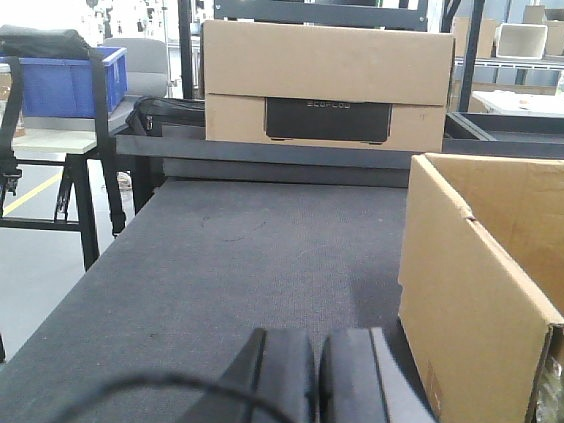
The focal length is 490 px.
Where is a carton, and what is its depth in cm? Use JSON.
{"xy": [285, 84], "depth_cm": 95.2}
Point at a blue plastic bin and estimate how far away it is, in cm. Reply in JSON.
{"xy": [58, 90], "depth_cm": 140.7}
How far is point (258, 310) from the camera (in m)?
0.59
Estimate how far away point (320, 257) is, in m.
0.73
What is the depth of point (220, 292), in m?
0.63
